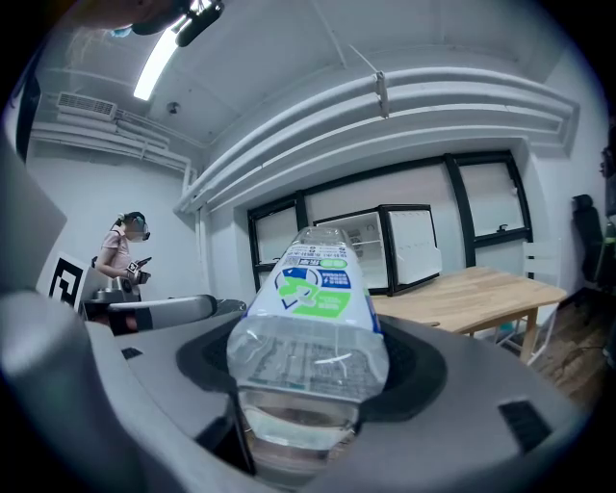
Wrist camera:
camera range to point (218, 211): 2.10 m
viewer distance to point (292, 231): 1.81 m
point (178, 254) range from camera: 1.82 m
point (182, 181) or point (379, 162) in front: Point (379, 162)
